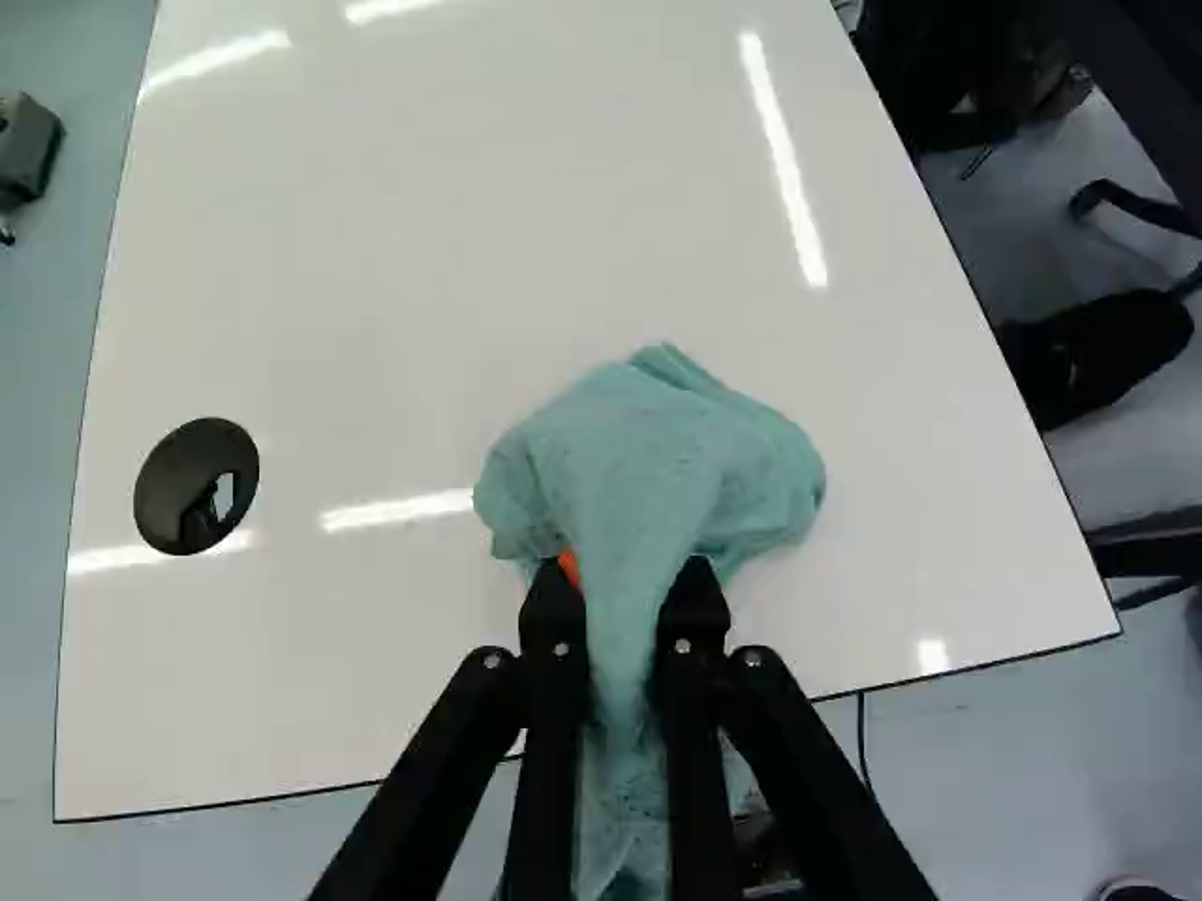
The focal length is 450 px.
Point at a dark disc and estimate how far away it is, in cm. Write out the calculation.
Pixel: (194, 485)
Edge pixels: (143, 539), (248, 434)
Size in pixels = sqrt((248 - 143)**2 + (539 - 434)**2) = 148 px
Physical size ~ 8.7 cm
Distance from the camera = focal length * physical size / size in pixels = 450 * 8.7 / 148 = 26.5 cm
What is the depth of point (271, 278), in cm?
30.9
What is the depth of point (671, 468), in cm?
15.1
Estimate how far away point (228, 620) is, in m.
0.255
